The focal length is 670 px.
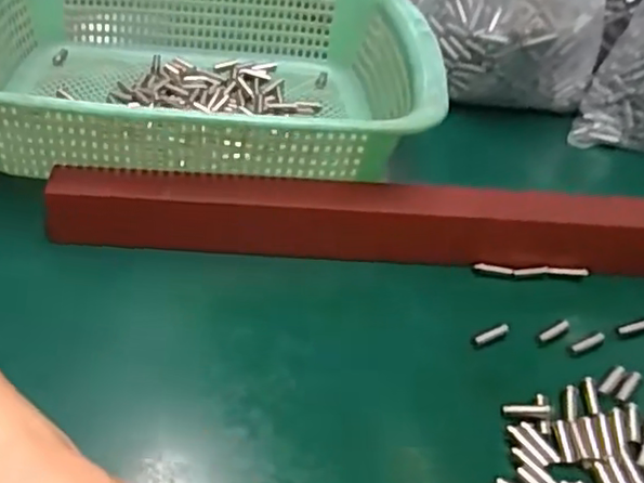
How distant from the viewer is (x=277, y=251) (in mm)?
392

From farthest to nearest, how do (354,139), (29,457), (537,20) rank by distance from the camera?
(537,20) > (354,139) > (29,457)

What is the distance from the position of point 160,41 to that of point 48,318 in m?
0.252

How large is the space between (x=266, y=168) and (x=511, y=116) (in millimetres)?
242

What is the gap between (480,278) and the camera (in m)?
0.405

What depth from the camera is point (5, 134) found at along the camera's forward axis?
13.74 inches

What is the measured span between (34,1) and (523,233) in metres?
0.374

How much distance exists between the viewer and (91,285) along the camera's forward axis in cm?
37.4

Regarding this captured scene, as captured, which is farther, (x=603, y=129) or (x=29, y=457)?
(x=603, y=129)

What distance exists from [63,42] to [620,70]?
0.408m

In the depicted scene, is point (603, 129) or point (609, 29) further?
point (609, 29)

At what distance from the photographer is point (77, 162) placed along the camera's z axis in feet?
1.198

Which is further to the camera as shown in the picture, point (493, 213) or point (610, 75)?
point (610, 75)

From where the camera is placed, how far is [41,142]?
0.353 meters

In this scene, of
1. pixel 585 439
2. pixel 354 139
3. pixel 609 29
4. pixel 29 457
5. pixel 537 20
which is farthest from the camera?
pixel 609 29

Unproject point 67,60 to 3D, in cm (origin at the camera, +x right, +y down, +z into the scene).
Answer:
(-19.7, -14.1, 49.7)

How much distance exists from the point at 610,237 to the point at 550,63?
157 millimetres

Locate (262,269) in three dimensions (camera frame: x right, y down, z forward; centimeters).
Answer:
(-3.6, 1.6, 38.9)

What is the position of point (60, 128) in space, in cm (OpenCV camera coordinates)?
(-14.2, -6.2, 34.6)

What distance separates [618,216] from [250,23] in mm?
293

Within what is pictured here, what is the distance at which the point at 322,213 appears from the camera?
37.3 cm

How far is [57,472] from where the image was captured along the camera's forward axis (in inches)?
7.74

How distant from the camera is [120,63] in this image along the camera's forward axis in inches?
19.95
